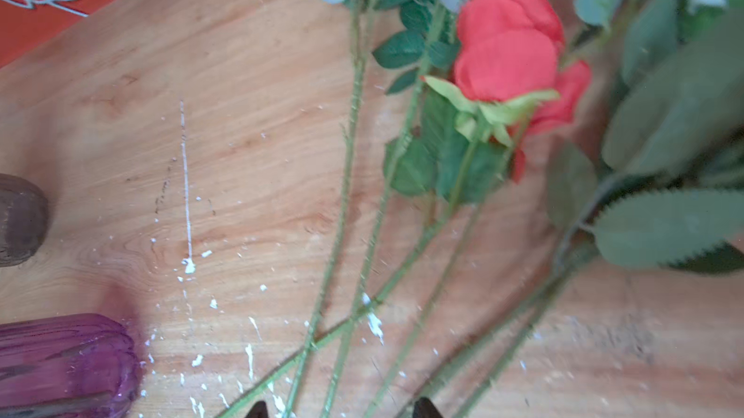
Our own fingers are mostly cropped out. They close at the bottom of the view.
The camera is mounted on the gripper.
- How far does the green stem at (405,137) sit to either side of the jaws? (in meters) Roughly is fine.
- Right by 0.04 meters.
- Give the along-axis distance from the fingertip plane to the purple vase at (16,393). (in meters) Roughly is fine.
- Approx. 0.09 meters.
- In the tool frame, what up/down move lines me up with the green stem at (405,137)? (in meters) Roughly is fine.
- Up by 0.05 meters.
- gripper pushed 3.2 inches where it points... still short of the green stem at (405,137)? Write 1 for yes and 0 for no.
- 1
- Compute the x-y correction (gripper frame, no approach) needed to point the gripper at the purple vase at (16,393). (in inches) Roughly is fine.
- Left by 9 inches and down by 4 inches.
